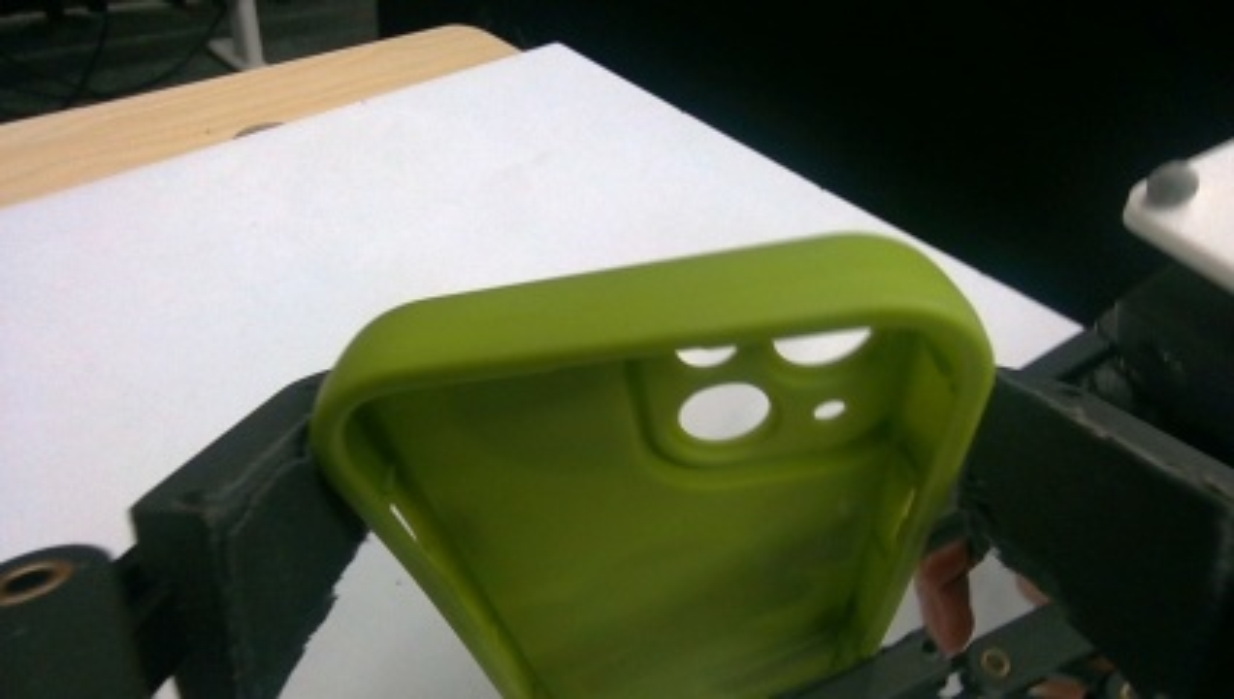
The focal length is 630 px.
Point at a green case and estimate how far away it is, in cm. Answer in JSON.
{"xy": [653, 549], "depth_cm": 9.4}
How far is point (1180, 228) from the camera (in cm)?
10.6
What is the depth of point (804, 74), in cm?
89.6
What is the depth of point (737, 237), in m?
0.39
